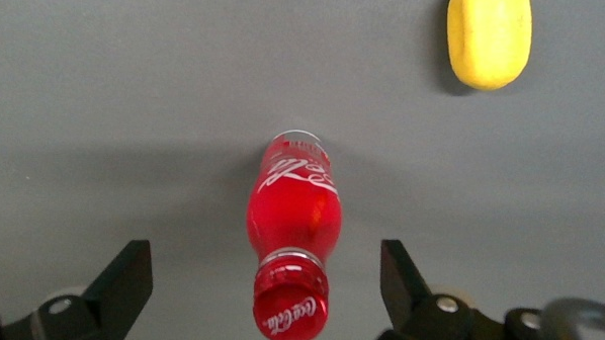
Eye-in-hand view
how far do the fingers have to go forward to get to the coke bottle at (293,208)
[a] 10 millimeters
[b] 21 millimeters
b
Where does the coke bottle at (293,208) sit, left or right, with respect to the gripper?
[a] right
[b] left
a
